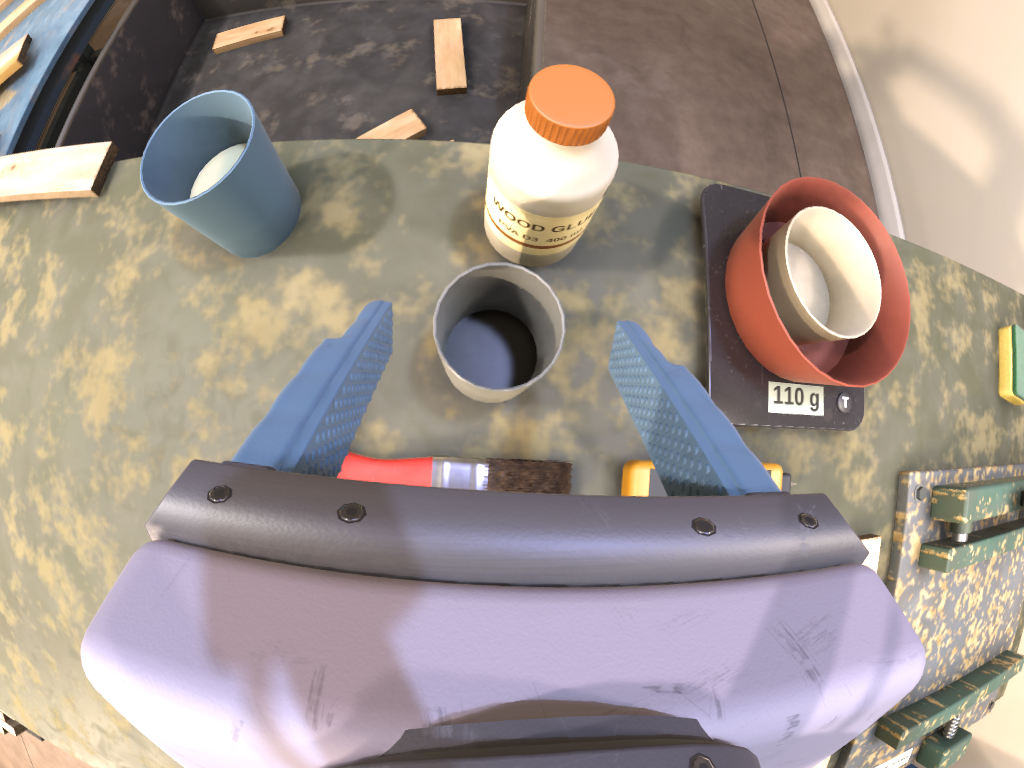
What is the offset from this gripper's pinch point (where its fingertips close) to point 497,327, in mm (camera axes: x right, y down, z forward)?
(-7, -19, 129)

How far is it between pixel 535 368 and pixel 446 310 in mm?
90

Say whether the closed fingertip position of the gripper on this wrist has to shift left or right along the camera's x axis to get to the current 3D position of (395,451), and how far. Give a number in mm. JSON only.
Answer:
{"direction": "left", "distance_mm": 77}

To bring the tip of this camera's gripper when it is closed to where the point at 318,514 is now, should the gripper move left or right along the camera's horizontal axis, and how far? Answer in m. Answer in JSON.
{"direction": "left", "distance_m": 0.027}

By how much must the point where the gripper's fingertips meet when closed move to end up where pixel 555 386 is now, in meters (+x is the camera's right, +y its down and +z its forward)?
(0.034, 0.023, 0.130)

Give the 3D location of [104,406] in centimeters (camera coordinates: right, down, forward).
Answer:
(-34.6, 1.9, 30.2)

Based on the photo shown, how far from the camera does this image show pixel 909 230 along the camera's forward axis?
1.18 metres

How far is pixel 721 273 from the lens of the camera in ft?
1.11

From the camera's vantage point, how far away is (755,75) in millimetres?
1328

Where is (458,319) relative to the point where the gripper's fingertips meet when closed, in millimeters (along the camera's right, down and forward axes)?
(-33, -23, 117)

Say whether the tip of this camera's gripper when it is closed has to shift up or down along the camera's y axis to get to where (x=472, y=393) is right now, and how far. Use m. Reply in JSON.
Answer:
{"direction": "down", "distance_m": 0.027}

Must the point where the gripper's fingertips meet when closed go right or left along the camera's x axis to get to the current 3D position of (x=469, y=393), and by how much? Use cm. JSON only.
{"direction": "left", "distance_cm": 2.3}

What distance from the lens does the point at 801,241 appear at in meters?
0.34

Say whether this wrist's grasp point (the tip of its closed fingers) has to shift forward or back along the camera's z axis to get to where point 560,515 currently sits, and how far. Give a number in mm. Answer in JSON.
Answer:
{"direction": "back", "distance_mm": 131}

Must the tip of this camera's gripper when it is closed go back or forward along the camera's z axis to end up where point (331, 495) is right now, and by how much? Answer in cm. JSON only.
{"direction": "back", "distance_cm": 13.4}

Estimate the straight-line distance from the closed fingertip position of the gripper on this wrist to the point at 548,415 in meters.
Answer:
0.14

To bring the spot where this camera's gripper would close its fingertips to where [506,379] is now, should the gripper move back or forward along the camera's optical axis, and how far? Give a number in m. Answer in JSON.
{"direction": "forward", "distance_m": 0.126}

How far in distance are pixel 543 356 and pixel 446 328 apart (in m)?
0.06

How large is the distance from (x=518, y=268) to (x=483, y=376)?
10.5cm

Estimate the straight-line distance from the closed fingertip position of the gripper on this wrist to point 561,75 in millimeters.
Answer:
129
